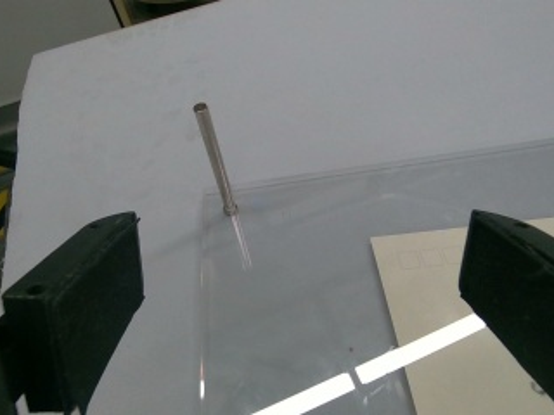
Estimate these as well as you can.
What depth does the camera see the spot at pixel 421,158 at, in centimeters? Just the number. 21.8
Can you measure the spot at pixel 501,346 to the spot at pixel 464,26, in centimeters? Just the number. 24.7
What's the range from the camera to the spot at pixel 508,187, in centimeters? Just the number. 20.0
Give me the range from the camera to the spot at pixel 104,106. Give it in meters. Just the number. 0.280
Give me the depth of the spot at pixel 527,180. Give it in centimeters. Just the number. 20.1
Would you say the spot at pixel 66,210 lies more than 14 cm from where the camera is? yes
